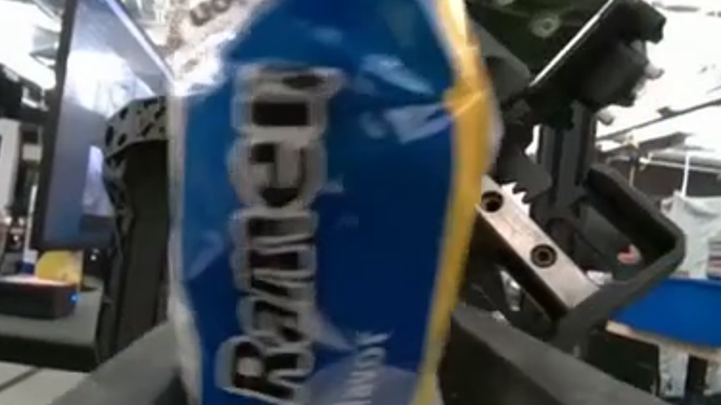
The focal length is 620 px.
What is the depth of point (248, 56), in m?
0.066
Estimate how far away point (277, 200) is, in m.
0.070
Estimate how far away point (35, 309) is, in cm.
98.1
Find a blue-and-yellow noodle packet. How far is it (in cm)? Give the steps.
Pixel: (332, 119)
Endpoints: (177, 226), (470, 226)
Size in the image = 470 - 177 = 293 px
True size ~ 3.4 cm
Depth = focal length * true size / size in the image = 620 * 3.4 / 293 = 7.2 cm
